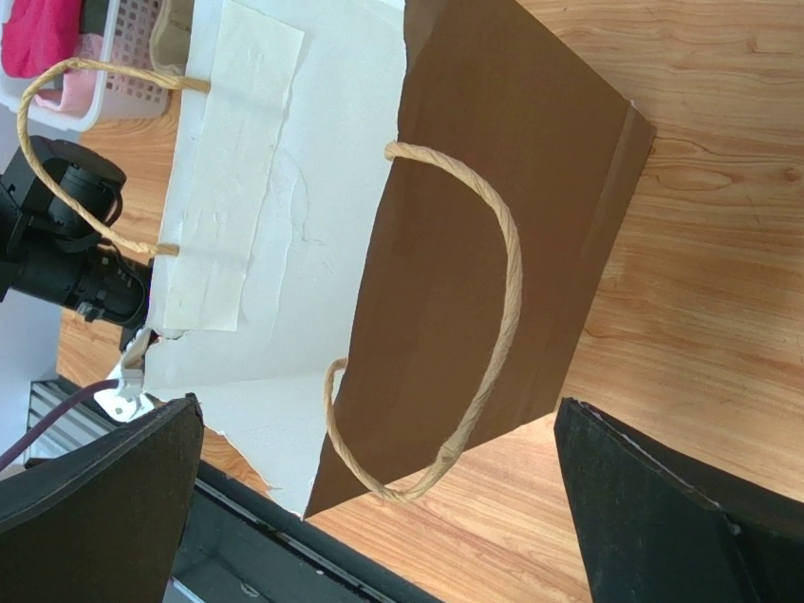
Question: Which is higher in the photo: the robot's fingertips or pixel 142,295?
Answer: In the photo, pixel 142,295 appears higher than the robot's fingertips.

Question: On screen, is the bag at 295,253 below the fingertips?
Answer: No.

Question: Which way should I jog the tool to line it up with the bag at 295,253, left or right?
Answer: Left, no doubt.

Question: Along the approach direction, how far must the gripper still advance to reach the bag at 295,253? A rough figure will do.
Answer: 7 in.

